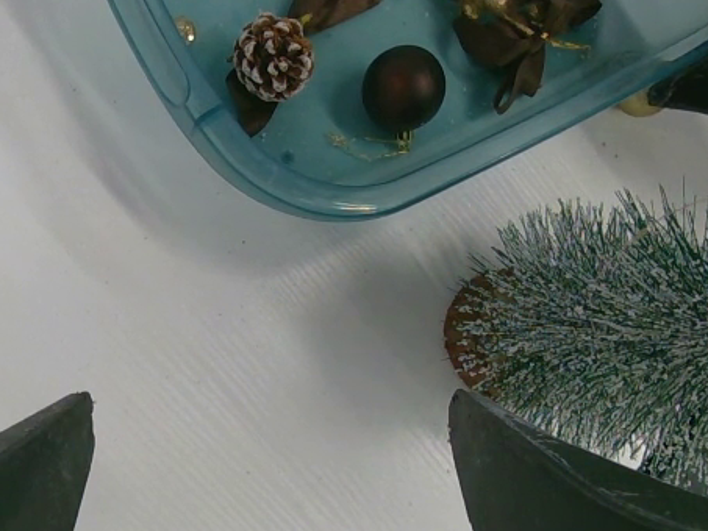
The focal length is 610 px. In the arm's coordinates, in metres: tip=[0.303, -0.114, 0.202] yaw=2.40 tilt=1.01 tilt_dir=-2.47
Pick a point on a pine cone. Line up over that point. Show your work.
Pine cone: at (274, 55)
Going straight down, the gripper lands at: (194, 403)
Error right in the picture ≈ 0.038 m
Error up in the picture ≈ 0.185 m
Picture right, in the arm's axes = (cos(yaw), sin(yaw)) = (cos(2.40), sin(2.40)) = (-0.737, 0.675)
Picture up, in the arm's axes = (-sin(yaw), cos(yaw)) = (-0.675, -0.737)
Move = error right · picture right + error up · picture up = 0.038 · (-0.737, 0.675) + 0.185 · (-0.675, -0.737) = (-0.153, -0.111) m
New position = tip + move = (0.303, -0.114) + (-0.153, -0.111) = (0.150, -0.225) m
Length of the move = √((-0.153)² + (-0.111)²) = 0.189 m
Lined up before moving (within 0.02 m)? 0.189 ≥ 0.02, so no
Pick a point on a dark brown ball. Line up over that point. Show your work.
Dark brown ball: at (405, 78)
Going straight down, the gripper lands at: (194, 403)
Error right in the picture ≈ 0.111 m
Error up in the picture ≈ 0.178 m
Picture right, in the arm's axes = (cos(yaw), sin(yaw)) = (cos(2.40), sin(2.40)) = (-0.737, 0.675)
Picture up, in the arm's axes = (-sin(yaw), cos(yaw)) = (-0.675, -0.737)
Move = error right · picture right + error up · picture up = 0.111 · (-0.737, 0.675) + 0.178 · (-0.675, -0.737) = (-0.202, -0.056) m
New position = tip + move = (0.303, -0.114) + (-0.202, -0.056) = (0.101, -0.170) m
Length of the move = √((-0.202)² + (-0.056)²) = 0.210 m
Lined up before moving (within 0.02 m)? 0.210 ≥ 0.02, so no
